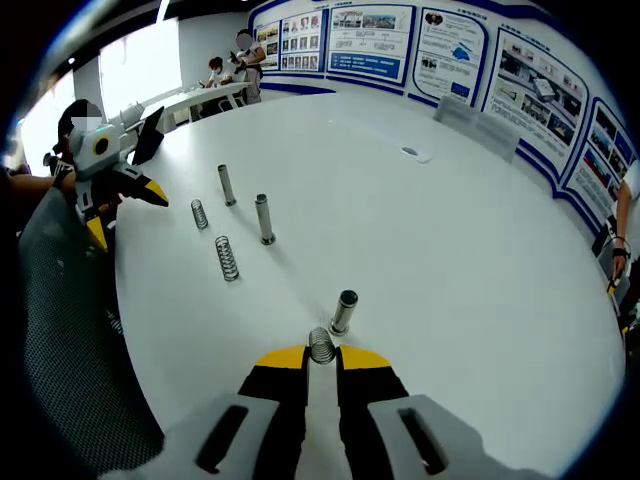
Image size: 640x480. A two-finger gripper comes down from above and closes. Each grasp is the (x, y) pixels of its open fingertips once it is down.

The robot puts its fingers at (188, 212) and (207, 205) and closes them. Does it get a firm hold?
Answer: Yes

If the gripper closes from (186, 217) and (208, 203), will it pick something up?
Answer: Yes

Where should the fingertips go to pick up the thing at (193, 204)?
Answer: [[187, 221], [212, 210]]

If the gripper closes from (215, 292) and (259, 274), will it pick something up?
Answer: No

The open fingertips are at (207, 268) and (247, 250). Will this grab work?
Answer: Yes

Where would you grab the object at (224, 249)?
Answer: [[211, 265], [244, 253]]

